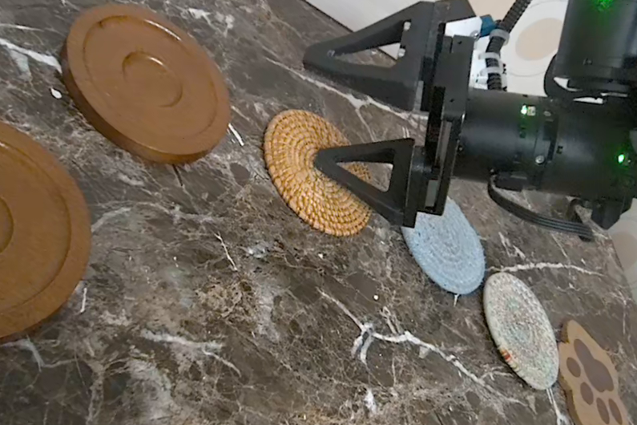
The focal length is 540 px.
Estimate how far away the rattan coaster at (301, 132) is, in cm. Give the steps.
Physical size ≈ 10.2 cm
Edge pixels: (293, 110), (333, 234)
Size in pixels = sqrt((333 - 293)^2 + (234 - 110)^2) = 130 px
Distance from the camera = focal length * physical size / size in pixels = 540 * 10.2 / 130 = 42.4 cm
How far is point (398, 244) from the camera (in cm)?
45.3
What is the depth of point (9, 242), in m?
0.253
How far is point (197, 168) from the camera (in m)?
0.351
